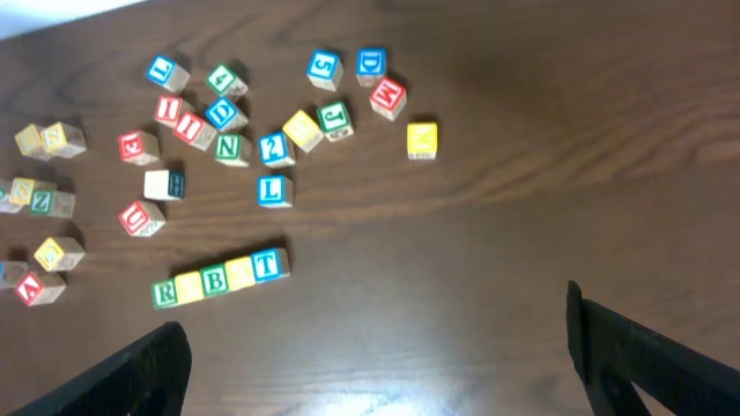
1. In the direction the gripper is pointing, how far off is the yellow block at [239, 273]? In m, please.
0.262 m
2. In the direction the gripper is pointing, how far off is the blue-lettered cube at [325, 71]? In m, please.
0.366 m
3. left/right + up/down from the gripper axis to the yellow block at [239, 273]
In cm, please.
Left by 13.7 cm and down by 16.0 cm
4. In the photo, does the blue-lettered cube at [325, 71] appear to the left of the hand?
Yes
